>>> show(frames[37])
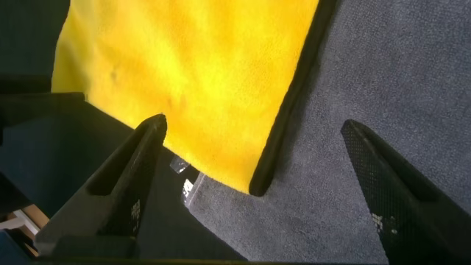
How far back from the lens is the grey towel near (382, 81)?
Depth: 16 centimetres.
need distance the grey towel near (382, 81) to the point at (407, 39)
~3 centimetres
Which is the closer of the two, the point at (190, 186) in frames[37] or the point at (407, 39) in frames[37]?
The point at (407, 39) in frames[37] is closer.
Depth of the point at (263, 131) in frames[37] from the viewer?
That's 18 centimetres.
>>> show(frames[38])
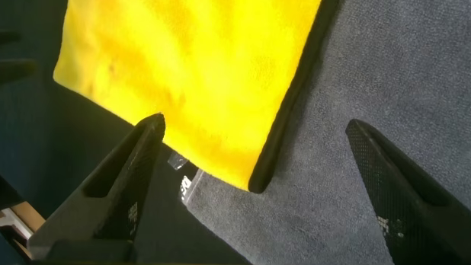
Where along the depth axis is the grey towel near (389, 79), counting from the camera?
The depth is 16 centimetres.
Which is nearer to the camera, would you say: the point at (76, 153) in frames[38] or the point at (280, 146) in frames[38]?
The point at (280, 146) in frames[38], by the look of it.
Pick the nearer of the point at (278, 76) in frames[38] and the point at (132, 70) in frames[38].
Looks like the point at (278, 76) in frames[38].
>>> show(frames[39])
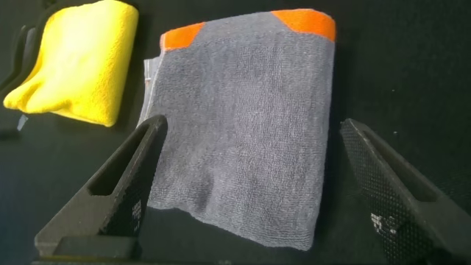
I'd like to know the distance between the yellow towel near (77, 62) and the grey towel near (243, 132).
Best guess: 23 centimetres.
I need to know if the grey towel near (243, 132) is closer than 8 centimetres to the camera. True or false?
false
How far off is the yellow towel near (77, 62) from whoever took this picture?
28 centimetres or so.
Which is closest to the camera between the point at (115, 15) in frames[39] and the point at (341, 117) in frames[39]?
Going with the point at (341, 117) in frames[39].
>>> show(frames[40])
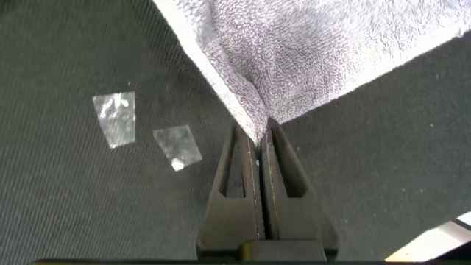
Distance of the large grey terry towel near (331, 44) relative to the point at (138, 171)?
I'd say 13 centimetres.
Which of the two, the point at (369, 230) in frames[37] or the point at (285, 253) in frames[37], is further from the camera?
The point at (285, 253) in frames[37], by depth.
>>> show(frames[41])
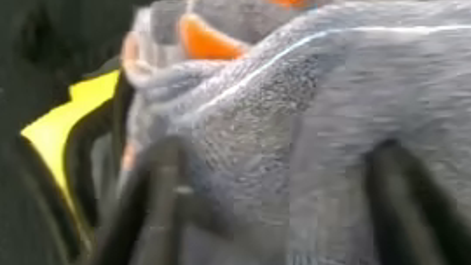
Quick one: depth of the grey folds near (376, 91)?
12 centimetres from the camera.
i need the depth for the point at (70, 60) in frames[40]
12 centimetres or so.
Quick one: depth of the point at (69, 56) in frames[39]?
Roughly 29 centimetres.
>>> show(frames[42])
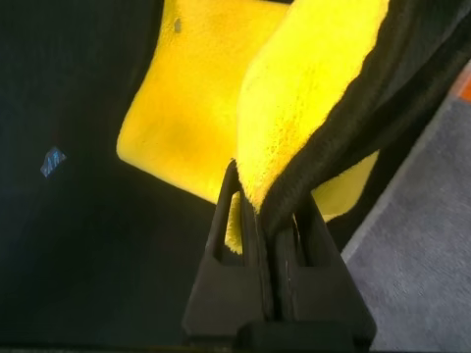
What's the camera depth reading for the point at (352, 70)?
Depth: 12 centimetres.
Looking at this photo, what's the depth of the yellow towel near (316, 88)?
Roughly 12 centimetres.
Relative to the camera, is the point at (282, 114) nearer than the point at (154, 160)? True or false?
true
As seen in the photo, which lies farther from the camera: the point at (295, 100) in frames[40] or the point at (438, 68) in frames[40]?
I'd go with the point at (438, 68) in frames[40].
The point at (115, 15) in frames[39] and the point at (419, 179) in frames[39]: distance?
My estimate is 33 centimetres.
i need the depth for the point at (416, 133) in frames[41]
Maybe 12 centimetres.
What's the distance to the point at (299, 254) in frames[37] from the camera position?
About 19 centimetres from the camera.
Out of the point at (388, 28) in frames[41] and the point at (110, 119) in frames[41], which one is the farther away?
The farther one is the point at (110, 119) in frames[41].
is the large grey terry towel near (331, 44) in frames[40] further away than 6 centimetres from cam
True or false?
true
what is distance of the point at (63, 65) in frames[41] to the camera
It's about 24 centimetres away.
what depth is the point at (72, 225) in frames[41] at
Roughly 20 centimetres from the viewpoint.
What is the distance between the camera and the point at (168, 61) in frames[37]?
I'd estimate 22 centimetres.
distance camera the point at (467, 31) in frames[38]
It's about 14 centimetres away.
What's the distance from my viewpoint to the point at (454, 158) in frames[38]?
That's 15 centimetres.
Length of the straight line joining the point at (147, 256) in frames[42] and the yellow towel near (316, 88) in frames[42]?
~18 centimetres
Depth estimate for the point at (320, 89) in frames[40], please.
Depth: 14 centimetres.
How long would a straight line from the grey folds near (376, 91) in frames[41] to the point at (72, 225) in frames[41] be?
The distance is about 12 centimetres.
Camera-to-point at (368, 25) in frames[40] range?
Roughly 13 centimetres.
